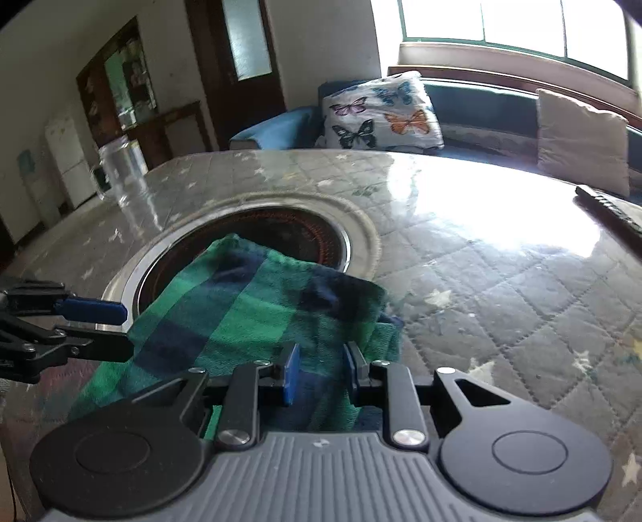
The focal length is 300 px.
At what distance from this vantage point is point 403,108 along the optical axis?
132.8 centimetres

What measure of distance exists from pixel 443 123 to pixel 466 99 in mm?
205

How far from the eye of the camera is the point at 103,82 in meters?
2.89

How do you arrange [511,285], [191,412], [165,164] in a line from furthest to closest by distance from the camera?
[165,164] > [511,285] > [191,412]

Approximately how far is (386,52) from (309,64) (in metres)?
0.55

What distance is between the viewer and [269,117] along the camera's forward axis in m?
2.35

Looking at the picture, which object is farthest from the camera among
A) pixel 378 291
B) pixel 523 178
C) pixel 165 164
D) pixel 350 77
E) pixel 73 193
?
pixel 73 193

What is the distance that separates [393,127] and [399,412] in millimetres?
1536

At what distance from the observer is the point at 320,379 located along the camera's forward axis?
15.1cm

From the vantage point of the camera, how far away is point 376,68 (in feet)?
5.10

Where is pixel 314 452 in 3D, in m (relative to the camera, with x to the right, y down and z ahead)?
(-0.001, 0.034, 0.052)

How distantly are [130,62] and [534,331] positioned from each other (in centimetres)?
422.3

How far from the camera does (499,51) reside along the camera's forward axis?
1.43 meters

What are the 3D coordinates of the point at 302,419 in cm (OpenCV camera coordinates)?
(-0.9, 6.7, 13.2)

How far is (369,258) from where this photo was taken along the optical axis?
272 mm

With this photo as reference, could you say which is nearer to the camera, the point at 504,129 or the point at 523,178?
the point at 523,178

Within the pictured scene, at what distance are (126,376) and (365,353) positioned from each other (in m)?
0.15

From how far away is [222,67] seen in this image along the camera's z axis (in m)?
2.19

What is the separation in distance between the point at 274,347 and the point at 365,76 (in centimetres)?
201.5

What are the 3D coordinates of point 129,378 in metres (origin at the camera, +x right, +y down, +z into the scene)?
(-0.122, 0.064, 0.156)

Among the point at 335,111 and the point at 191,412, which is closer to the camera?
the point at 191,412

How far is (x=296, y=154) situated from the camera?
1.790 ft

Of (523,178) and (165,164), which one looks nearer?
(523,178)
